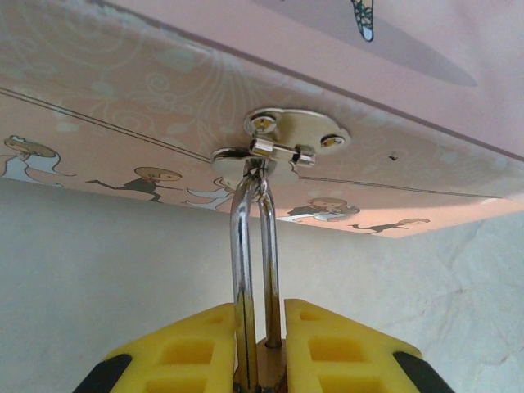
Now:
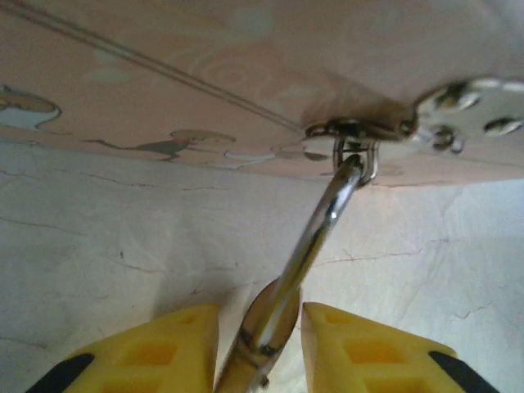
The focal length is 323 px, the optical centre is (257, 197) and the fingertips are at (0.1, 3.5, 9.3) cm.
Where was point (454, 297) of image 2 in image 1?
[482, 344]
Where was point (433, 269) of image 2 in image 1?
[445, 325]
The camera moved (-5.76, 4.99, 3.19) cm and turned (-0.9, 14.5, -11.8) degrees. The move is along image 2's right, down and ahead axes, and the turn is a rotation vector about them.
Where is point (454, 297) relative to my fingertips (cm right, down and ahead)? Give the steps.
In image 1: (482, 344)
Lens distortion: small
Without the rotation = (482, 344) rotated by (0.9, -14.5, 11.8) degrees = (348, 351)
Shift in x = 348 - 454 = -106 px
Pixels from centre = 348 - 257 = 91 px
Depth = (focal length * move right - pixels from centre * move ahead) / shift = (323 * (-5.76) - 91 * 3.19) / (-106) = (-1860.48 - 290.29) / (-106) = -2150.77 / (-106) = 20.3 cm
Right of the camera ~ 12.6 cm
Down from the camera ~ 6.4 cm
From the fingertips = (right, down, depth) - fingertips = (12.6, 6.4, 20.3) - (0.1, 3.5, 9.3) = (12.5, 2.9, 11.0) cm
Would closing now pinch that exact spot? no
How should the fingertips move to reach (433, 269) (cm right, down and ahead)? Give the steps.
In image 1: (445, 325)
Lens distortion: small
Without the rotation = (445, 325) rotated by (0.9, -14.5, 11.8) degrees = (322, 332)
Shift in x = 322 - 433 = -111 px
Pixels from centre = 322 - 257 = 65 px
Depth = (focal length * move right - pixels from centre * move ahead) / shift = (323 * (-5.76) - 65 * 3.19) / (-111) = (-1860.48 - 207.35) / (-111) = -2067.83 / (-111) = 18.6 cm
Right of the camera ~ 10.3 cm
Down from the camera ~ 4.2 cm
From the fingertips = (right, down, depth) - fingertips = (10.3, 4.2, 18.6) - (0.1, 3.5, 9.3) = (10.2, 0.7, 9.3) cm
Would closing now pinch that exact spot? no
